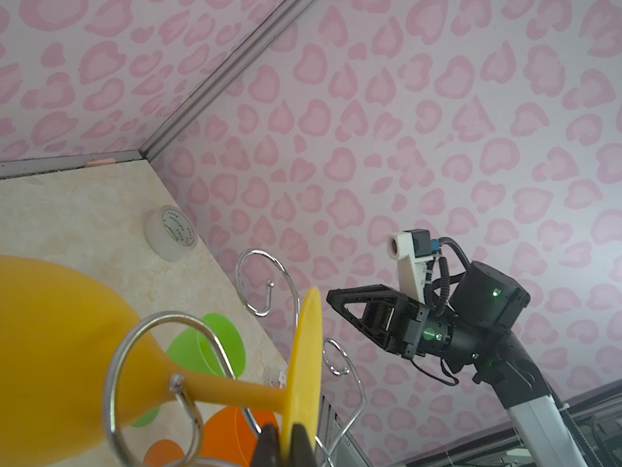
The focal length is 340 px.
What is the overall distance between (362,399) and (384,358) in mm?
114

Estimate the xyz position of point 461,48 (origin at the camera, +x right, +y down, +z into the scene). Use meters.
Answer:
(0.281, -0.326, 0.691)

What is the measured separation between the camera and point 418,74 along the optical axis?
2.330 feet

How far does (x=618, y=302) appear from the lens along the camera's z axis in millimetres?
767

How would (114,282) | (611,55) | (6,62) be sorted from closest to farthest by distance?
(6,62) → (114,282) → (611,55)

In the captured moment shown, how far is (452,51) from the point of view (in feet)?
2.276

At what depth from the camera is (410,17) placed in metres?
0.685

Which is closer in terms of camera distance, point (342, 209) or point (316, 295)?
point (316, 295)

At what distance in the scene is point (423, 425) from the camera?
90.2cm

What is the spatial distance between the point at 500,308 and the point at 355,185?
0.415m

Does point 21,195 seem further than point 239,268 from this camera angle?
No

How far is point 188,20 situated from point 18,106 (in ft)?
0.860

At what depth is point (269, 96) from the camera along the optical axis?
752 millimetres

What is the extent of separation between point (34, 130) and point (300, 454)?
0.590 meters

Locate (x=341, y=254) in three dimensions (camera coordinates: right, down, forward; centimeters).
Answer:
(7.0, 5.0, 82.6)

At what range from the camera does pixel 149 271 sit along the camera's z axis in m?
0.588

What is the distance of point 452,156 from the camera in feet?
2.439

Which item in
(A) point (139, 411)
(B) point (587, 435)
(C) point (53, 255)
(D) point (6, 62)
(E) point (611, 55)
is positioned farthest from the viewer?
(B) point (587, 435)

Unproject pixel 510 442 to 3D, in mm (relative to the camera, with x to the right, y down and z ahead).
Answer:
(465, 462, 829)

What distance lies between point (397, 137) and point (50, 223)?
0.650 m

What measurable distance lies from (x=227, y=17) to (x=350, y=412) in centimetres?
90.3

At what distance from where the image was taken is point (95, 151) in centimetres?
64.5

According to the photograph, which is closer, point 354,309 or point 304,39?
point 354,309
